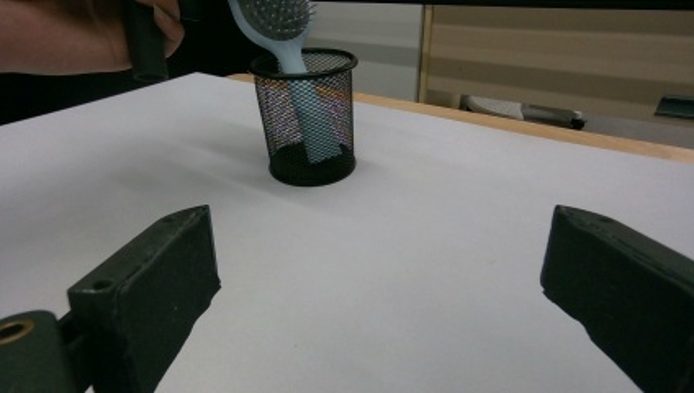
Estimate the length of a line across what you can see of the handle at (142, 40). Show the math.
Actual size ≈ 2.3 cm
Opposite edges: (129, 43), (162, 37)
Apparent size = √((162 − 129)² + (43 − 37)²) = 34 px
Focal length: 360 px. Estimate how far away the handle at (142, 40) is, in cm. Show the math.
Distance from the camera = focal length × actual size / apparent size = 360 × 2.3 / 34 = 24.4 cm
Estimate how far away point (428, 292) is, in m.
0.209
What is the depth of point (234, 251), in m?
0.244
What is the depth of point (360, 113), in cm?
46.2
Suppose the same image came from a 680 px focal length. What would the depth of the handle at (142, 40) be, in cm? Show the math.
Distance from the camera = focal length × actual size / apparent size = 680 × 2.3 / 34 = 46.0 cm
